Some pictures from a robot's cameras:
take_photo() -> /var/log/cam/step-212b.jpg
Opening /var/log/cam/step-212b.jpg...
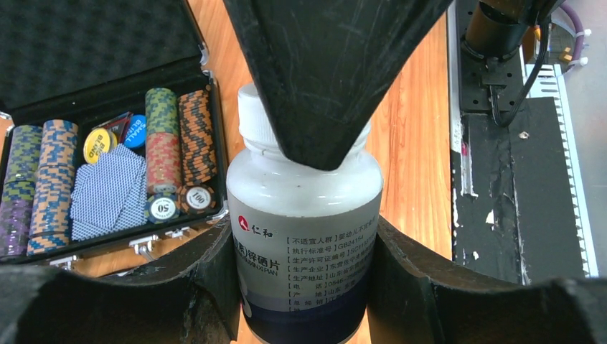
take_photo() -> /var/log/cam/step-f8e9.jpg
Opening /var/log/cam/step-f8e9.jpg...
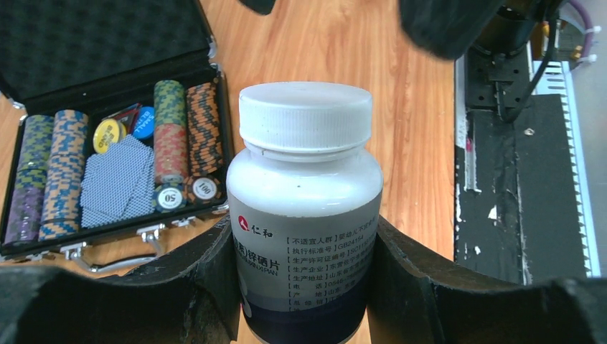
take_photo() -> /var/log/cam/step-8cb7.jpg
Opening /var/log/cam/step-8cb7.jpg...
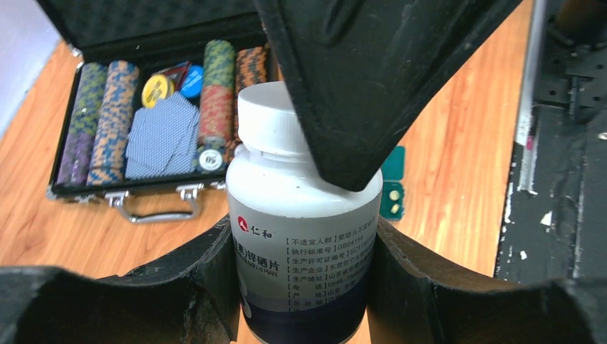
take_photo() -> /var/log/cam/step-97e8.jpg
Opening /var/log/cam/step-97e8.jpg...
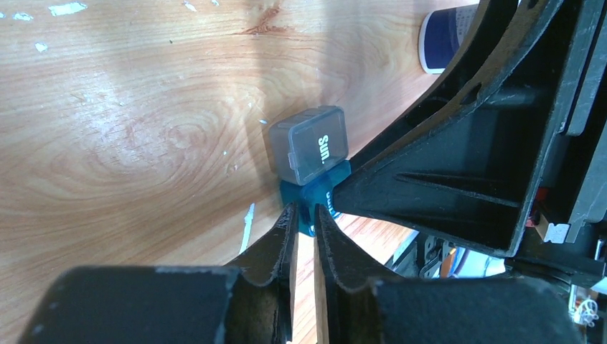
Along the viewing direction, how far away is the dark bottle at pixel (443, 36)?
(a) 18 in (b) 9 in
b

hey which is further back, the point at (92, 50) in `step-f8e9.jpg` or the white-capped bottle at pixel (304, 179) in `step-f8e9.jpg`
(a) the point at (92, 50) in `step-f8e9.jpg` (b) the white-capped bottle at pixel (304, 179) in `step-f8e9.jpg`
a

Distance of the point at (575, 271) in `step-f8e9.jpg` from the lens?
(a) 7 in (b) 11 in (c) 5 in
b

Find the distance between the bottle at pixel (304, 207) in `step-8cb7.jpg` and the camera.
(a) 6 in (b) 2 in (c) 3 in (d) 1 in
c

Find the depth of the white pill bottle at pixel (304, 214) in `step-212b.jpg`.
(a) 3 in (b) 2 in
a

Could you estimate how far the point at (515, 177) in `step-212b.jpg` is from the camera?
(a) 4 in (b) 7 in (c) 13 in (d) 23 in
c

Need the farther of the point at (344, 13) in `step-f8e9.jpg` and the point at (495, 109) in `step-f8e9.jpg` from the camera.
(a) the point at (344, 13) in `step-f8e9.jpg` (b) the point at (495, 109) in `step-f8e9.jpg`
a

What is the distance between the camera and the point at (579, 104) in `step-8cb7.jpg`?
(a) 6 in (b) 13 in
b

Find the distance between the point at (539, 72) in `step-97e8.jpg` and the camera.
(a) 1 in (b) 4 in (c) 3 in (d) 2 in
b

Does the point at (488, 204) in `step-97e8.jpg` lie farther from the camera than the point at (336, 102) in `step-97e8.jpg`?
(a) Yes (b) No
b

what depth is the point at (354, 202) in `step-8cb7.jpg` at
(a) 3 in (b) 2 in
a

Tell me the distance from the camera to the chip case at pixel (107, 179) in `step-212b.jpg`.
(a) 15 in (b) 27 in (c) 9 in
a

